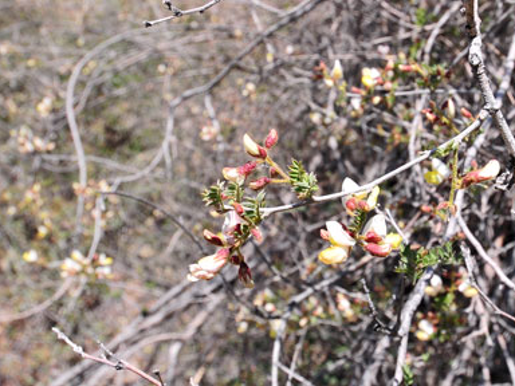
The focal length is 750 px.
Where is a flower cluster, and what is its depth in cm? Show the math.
Location: (246, 207)
Opposite edges: (204, 279), (276, 132)
Span in the image = sqrt((276 - 204)**2 + (279 - 132)**2) = 164 px
True span ~ 5.4 cm
Depth = focal length * true span / span in the image = 750 * 5.4 / 164 = 24.7 cm
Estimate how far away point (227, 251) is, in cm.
24.8
